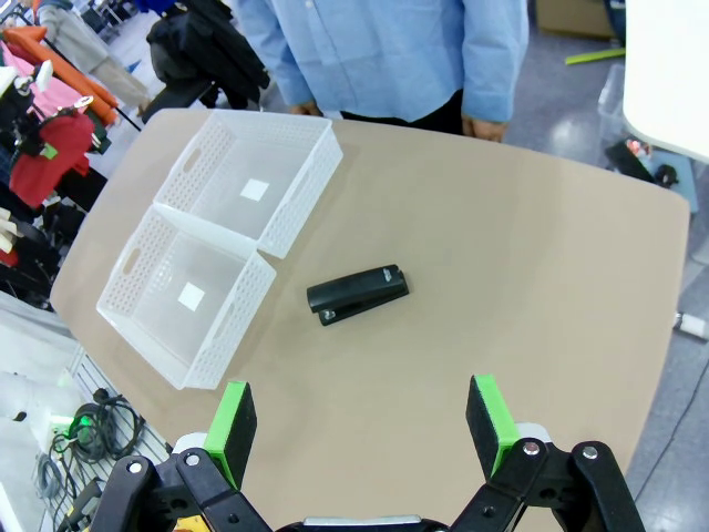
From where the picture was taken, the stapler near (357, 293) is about 46 centimeters away.
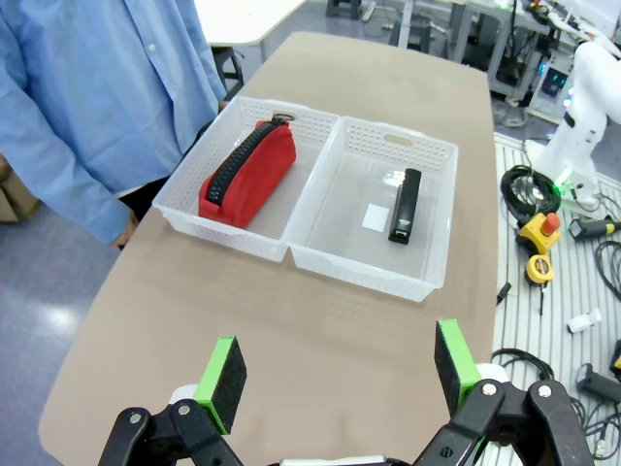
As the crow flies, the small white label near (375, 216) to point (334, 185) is 9 centimeters.
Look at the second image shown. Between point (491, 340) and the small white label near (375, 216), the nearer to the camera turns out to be point (491, 340).
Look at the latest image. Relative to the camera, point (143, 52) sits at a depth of 49 centimeters.
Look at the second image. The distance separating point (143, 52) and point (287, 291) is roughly 46 centimeters.
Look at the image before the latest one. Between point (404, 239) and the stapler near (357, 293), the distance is 11 centimeters.
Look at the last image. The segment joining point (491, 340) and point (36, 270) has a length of 209 centimeters.
